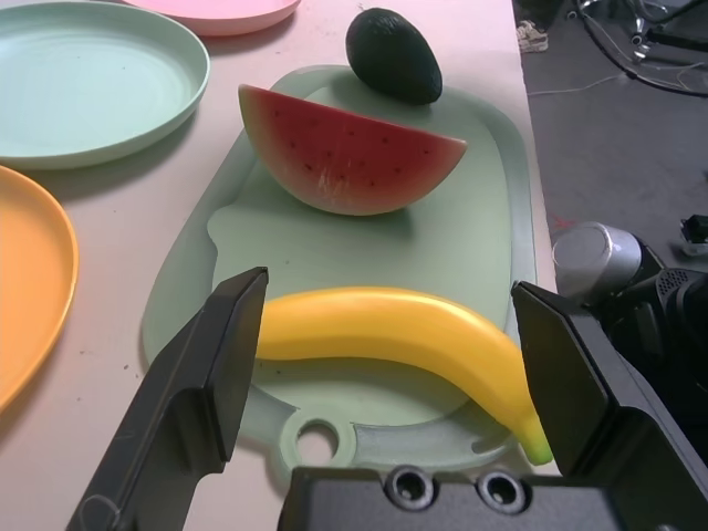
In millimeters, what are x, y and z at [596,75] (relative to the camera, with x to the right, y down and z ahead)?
(1158, -920, 2063)

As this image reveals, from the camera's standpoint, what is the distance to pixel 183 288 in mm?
238

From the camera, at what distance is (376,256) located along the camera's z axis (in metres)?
0.264

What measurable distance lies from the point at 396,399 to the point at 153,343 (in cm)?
12.4

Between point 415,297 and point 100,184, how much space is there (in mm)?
216

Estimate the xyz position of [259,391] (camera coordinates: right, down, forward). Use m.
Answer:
(-0.045, 0.058, 0.207)

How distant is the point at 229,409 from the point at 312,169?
0.612 feet

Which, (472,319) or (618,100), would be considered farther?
(618,100)

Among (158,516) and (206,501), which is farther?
(206,501)

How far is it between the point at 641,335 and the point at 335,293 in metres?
0.325

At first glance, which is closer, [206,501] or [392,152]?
[206,501]

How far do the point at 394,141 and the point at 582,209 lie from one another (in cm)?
145.7

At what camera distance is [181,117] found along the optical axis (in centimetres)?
29.7

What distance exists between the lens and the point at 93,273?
0.786 ft

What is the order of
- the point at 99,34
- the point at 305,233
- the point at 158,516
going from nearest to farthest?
the point at 158,516
the point at 305,233
the point at 99,34

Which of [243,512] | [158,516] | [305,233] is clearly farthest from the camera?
[305,233]

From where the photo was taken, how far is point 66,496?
0.176 metres

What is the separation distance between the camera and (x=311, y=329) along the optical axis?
201 mm

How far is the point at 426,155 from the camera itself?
24.5 centimetres

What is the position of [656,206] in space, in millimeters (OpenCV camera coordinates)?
(1066, -220, 1524)

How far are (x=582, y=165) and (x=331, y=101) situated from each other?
1560 millimetres

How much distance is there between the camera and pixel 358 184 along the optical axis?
258 millimetres

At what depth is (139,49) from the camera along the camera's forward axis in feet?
1.181
